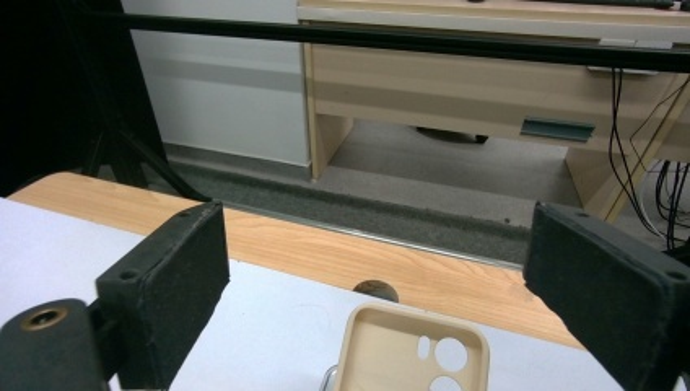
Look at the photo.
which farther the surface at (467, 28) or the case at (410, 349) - The surface at (467, 28)
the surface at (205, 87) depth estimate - 1.51 metres
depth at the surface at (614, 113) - 1.04 metres
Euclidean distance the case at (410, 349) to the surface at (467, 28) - 1.08 metres
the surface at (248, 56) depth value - 1.36 metres
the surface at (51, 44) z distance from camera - 1.17 metres
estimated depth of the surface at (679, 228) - 1.26 metres
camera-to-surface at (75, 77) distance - 1.25 metres
